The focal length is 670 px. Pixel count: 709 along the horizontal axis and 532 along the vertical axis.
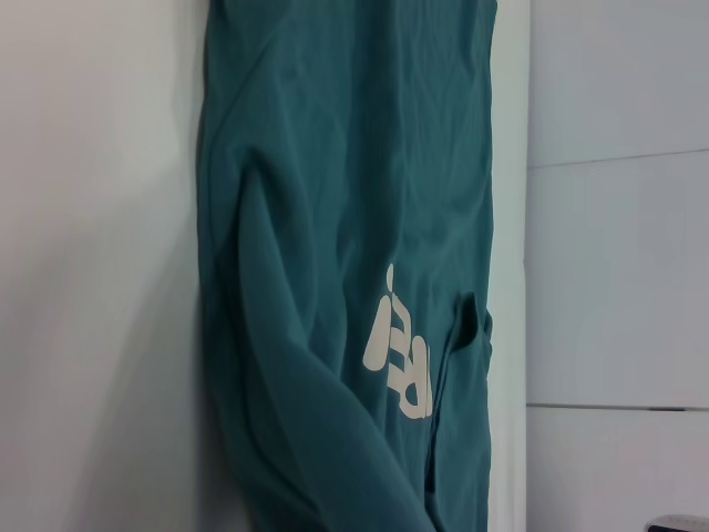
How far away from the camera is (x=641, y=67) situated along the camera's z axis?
3.565ft

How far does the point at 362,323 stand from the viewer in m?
0.300

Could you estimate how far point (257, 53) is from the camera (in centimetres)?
20.8

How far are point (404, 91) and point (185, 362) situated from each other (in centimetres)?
26.2

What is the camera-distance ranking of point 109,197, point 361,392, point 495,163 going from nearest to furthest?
point 109,197 < point 361,392 < point 495,163

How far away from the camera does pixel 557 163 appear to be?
1.081 meters

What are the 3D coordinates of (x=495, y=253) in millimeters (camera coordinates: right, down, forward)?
(161, -19, 730)

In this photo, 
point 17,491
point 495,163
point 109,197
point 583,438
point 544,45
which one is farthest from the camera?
point 544,45

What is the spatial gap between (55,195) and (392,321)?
0.748 feet

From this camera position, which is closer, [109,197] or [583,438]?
[109,197]

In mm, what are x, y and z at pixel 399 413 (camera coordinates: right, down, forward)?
(28, 77, 366)

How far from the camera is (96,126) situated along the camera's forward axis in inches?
6.55

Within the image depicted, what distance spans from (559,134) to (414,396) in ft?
2.675

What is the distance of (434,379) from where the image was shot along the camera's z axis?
17.61 inches

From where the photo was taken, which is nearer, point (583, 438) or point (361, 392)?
point (361, 392)

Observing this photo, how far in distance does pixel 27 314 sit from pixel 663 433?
2.987ft

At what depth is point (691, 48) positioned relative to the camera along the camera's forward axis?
1067mm

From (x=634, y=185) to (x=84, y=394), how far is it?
1010 millimetres

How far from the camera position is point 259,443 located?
0.662 feet

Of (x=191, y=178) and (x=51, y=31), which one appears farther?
(x=191, y=178)

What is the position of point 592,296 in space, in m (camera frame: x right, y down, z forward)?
(0.356, 0.037, 0.987)

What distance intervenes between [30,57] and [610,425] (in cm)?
91.4

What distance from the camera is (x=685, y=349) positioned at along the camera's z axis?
918 mm
